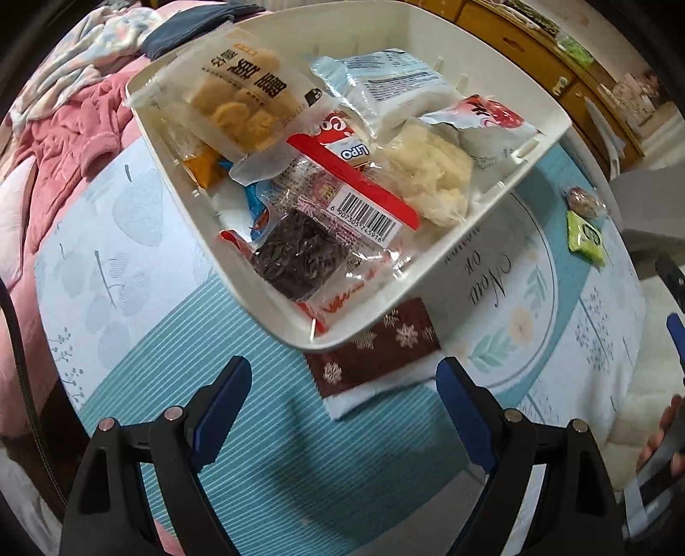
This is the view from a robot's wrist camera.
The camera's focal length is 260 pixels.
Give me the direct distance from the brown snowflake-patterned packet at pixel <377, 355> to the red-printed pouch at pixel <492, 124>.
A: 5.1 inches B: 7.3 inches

B

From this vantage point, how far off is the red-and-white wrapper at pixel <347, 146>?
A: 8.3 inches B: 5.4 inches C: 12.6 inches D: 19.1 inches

B

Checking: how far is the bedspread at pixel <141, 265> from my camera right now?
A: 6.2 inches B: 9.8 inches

A

